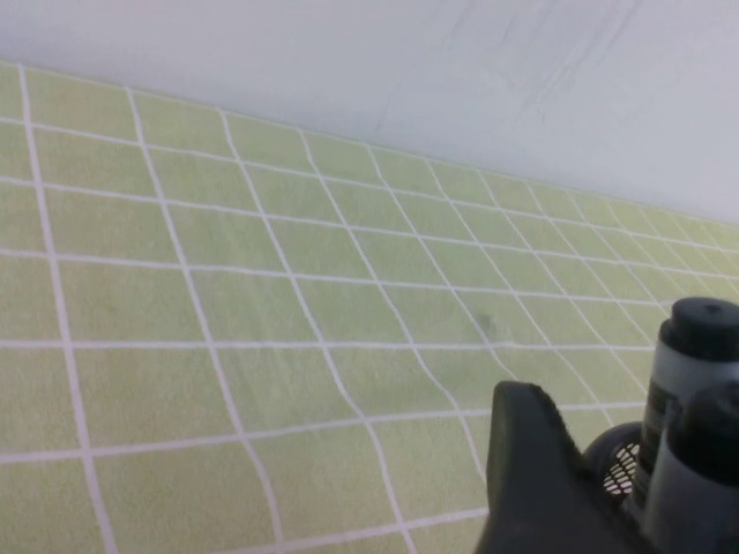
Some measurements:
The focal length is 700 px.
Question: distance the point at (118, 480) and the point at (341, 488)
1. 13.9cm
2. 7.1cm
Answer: 2

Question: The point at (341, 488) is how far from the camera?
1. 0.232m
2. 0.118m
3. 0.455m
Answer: 1

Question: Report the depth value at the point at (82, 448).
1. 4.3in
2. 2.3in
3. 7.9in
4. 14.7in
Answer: 3

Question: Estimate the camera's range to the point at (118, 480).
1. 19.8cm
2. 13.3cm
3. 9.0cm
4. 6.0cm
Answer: 1

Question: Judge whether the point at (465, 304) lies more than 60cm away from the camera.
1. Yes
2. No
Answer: 2

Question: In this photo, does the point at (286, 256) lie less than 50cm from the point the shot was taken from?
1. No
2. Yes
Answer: 2

